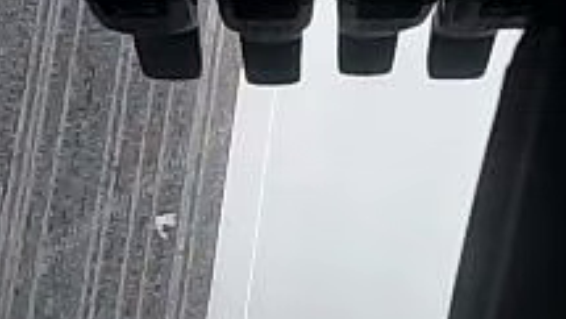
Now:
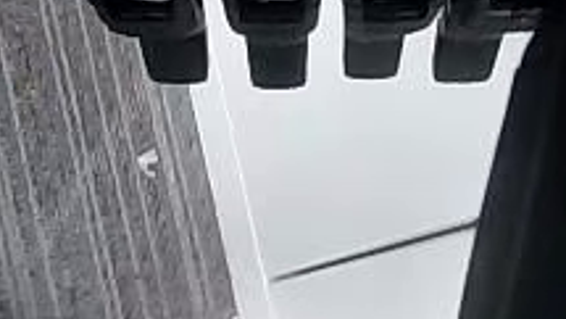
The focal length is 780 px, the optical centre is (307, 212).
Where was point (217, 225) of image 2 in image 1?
[205, 304]
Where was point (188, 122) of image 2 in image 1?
[215, 199]
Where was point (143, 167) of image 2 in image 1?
[158, 226]
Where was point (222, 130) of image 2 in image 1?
[248, 216]
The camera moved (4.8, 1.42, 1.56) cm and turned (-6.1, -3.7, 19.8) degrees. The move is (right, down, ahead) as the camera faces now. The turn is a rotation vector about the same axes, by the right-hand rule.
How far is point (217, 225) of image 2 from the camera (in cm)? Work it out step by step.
Same point in image 1: (205, 304)
Lens distortion: small
Corrected for the turn = (205, 304) rotated by (6.1, 3.7, -19.8) degrees = (278, 242)
Parallax in x = 278 - 217 = 61 px
Pixels from centre = 278 - 307 = -29 px
Depth = (focal length * move right - pixels from centre * move ahead) / parallax = (780 * 4.8 - (-29) * 1.56) / 61 = (3744 - (-45.24)) / 61 = 3789.24 / 61 = 62.1 cm
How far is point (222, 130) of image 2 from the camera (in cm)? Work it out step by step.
Same point in image 1: (248, 216)
Lens distortion: small
Corrected for the turn = (248, 216) rotated by (6.1, 3.7, -19.8) degrees = (288, 146)
Parallax in x = 288 - 222 = 66 px
Pixels from centre = 288 - 307 = -19 px
Depth = (focal length * move right - pixels from centre * move ahead) / parallax = (780 * 4.8 - (-19) * 1.56) / 66 = (3744 - (-29.64)) / 66 = 3773.64 / 66 = 57.2 cm
